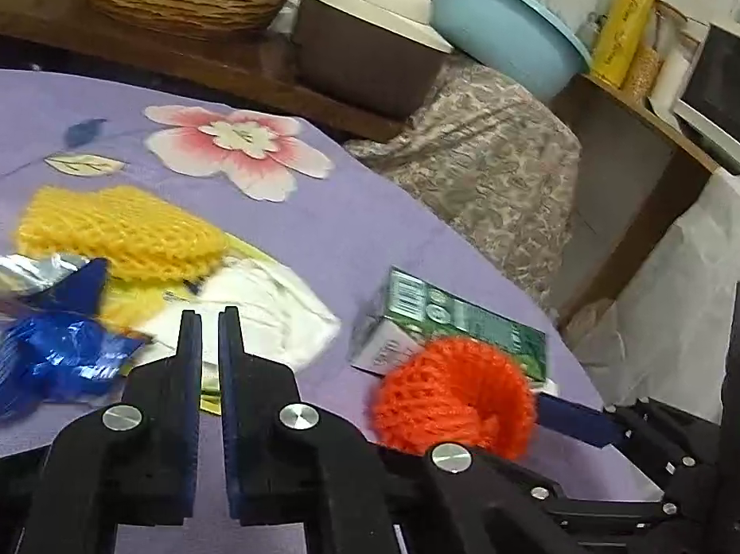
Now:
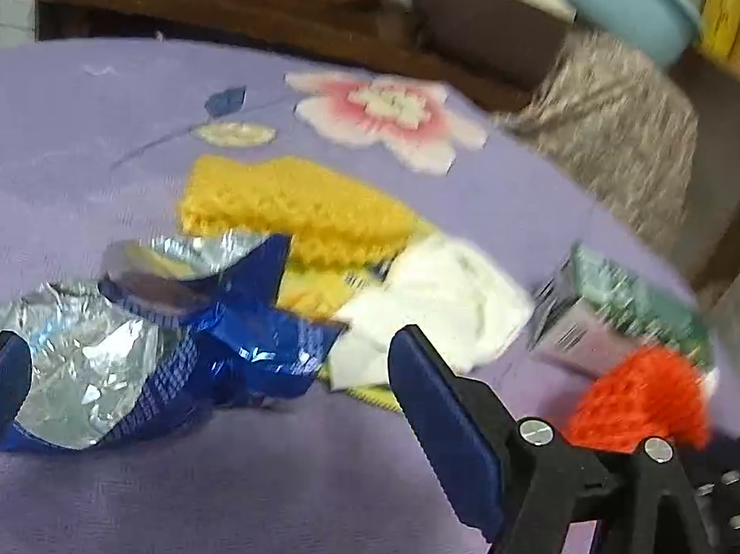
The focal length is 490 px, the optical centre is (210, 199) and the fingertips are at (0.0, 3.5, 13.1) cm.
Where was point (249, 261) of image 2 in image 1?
[72, 279]
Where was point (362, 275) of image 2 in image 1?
[180, 292]
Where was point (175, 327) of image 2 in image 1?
[0, 333]
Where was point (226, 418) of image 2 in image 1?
[50, 410]
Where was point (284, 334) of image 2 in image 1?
[87, 344]
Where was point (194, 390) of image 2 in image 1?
[21, 386]
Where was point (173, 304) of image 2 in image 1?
[8, 313]
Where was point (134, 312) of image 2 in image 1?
out of view
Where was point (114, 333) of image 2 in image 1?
out of view
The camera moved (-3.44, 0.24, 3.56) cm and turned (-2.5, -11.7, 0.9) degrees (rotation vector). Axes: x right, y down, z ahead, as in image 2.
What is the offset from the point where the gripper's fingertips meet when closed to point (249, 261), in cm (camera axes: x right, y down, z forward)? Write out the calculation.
In image 1: (72, 279)
Lens distortion: too large to triangulate
Depth: about 17.2 cm
Right of the camera = (x - centre x) * depth / focal length = (249 - 210) * 17.2 / 490 = 1.4 cm
Down from the camera = (y - centre y) * depth / focal length = (261 - 199) * 17.2 / 490 = 2.2 cm
Offset = (right, down, depth) - fingertips = (1.4, 2.2, 17.2) - (0.0, 3.5, 13.1) = (1.4, -1.3, 4.1) cm
Is that point where the fingertips would close? no
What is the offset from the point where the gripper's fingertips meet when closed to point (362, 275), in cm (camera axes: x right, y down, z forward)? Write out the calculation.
In image 1: (180, 292)
Lens distortion: too large to triangulate
Depth: about 20.6 cm
Right of the camera: about 6.7 cm
Down from the camera: about 3.3 cm
Offset = (right, down, depth) - fingertips = (6.7, 3.3, 20.6) - (0.0, 3.5, 13.1) = (6.7, -0.2, 7.5) cm
Is that point where the fingertips would close? no
